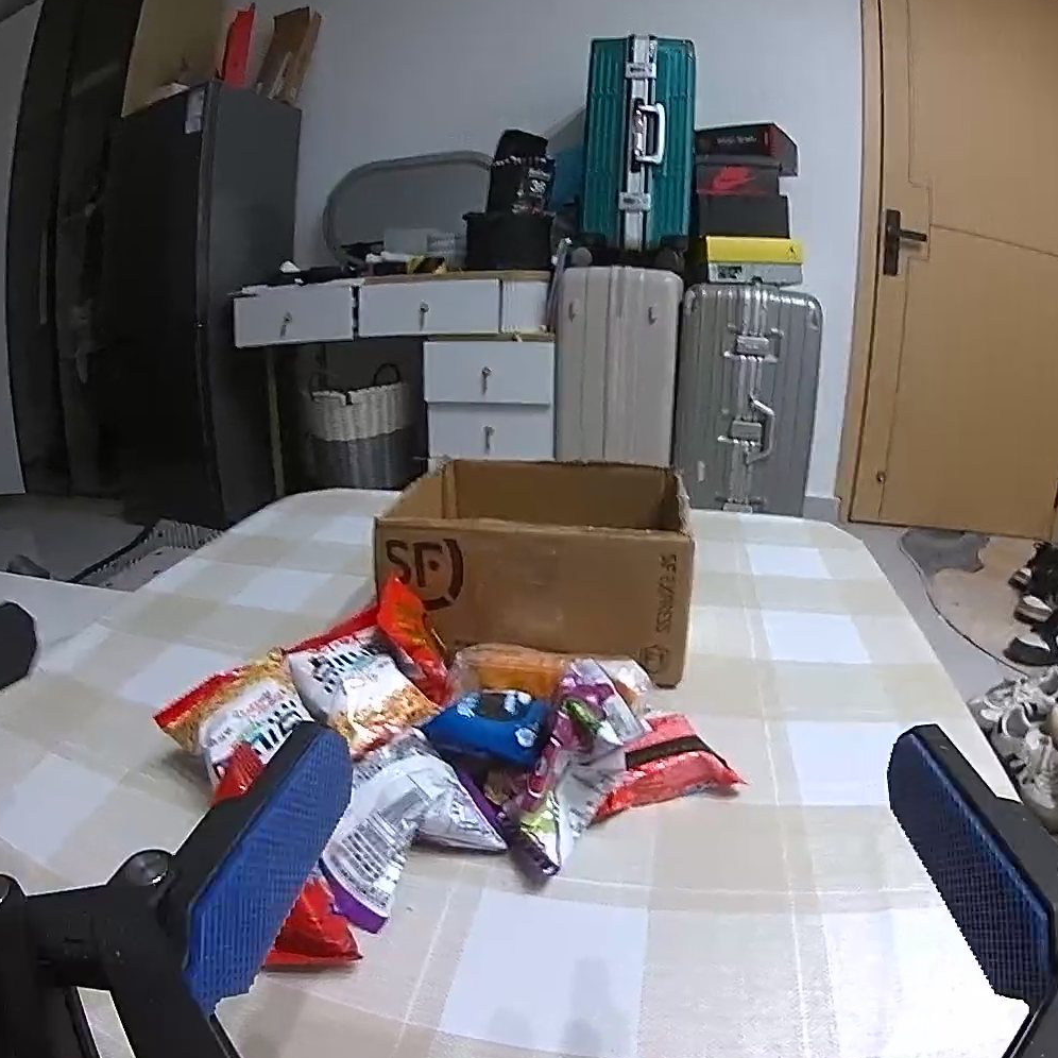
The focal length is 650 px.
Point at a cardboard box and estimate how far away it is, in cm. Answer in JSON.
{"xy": [550, 556], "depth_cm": 41.2}
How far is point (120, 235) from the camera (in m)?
1.753
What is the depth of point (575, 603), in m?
0.423
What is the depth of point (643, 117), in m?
1.882
